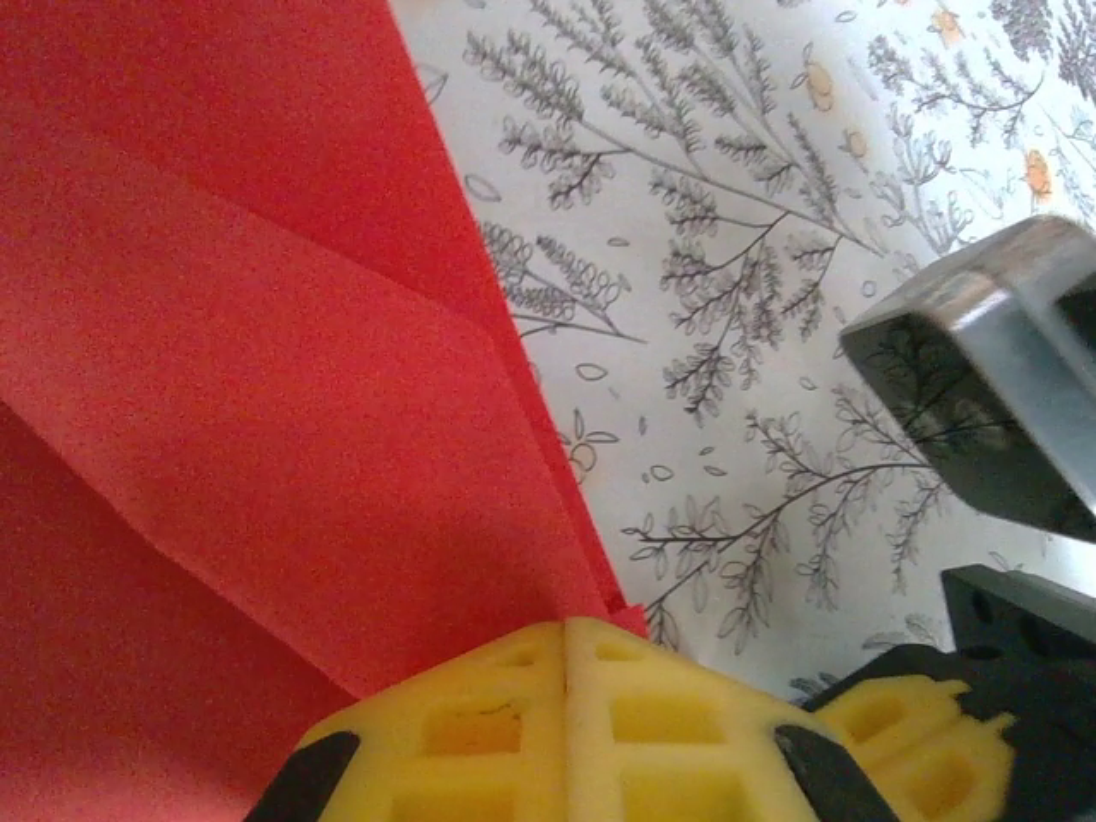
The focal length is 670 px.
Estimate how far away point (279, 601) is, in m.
0.085
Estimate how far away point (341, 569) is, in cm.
8.8
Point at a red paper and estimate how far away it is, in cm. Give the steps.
Location: (261, 341)
Edge pixels: (12, 410), (545, 410)
Size in pixels = 545 - 12 = 533 px
Actual size ≈ 6.9 cm
Distance = focal length * actual size / size in pixels = 670 * 6.9 / 533 = 8.7 cm
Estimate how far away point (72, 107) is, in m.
0.080
